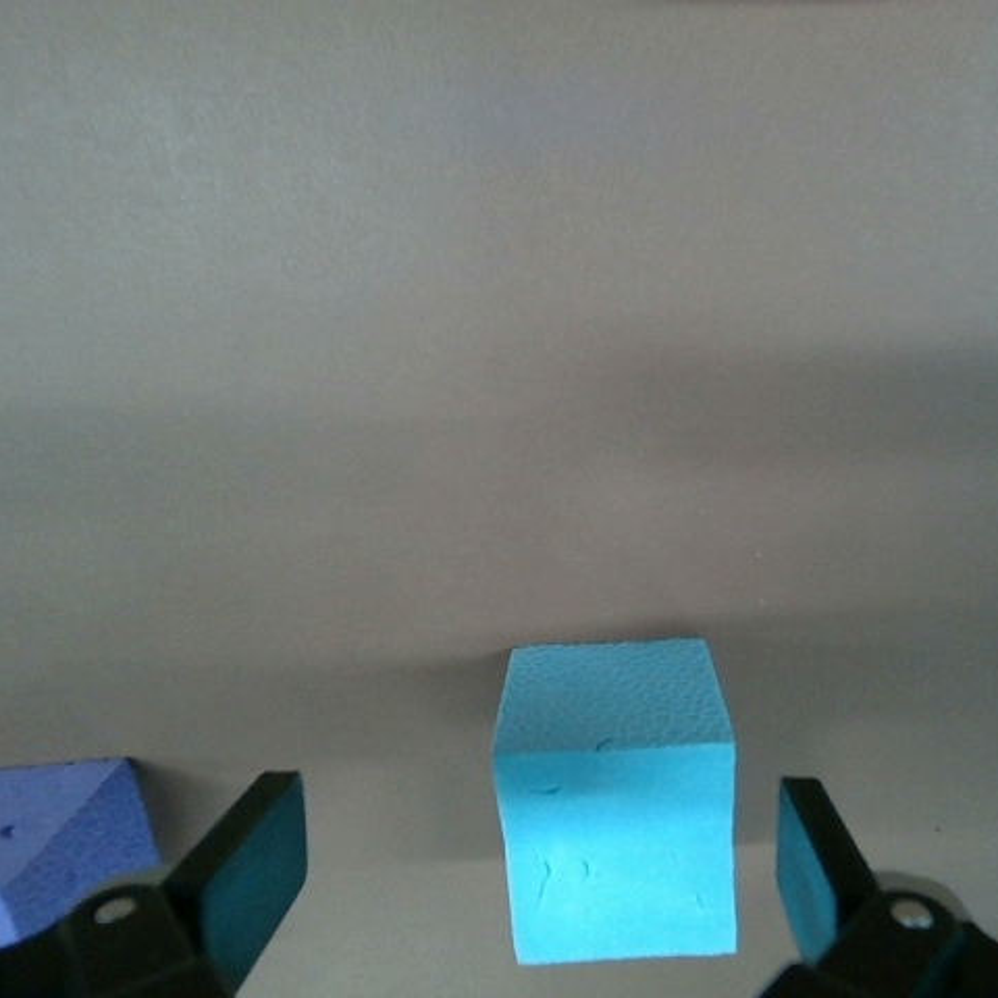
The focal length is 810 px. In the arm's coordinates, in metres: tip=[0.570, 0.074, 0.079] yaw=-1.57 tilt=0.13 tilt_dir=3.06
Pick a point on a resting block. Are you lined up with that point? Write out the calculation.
Resting block: at (612, 732)
Spot straight below the gripper: (566, 631)
Gap right in the picture ≈ 0.013 m
Gap up in the picture ≈ -0.007 m
Picture right, in the arm's axes = (cos(yaw), sin(yaw)) = (cos(-1.57), sin(-1.57)) = (0.001, -1.000)
Picture up, in the arm's axes = (-sin(yaw), cos(yaw)) = (1.000, 0.001)
Move = gap right * picture right + gap up * picture up = 0.013 * (0.001, -1.000) + (-0.007) * (1.000, 0.001) = (-0.007, -0.013) m
New position = tip + move = (0.570, 0.074) + (-0.007, -0.013) = (0.563, 0.061) m
Distance to move = sqrt((-0.007)^2 + (-0.013)^2) = 0.015 m
Lined up (within 0.02 m)? 0.015 < 0.02, so yes
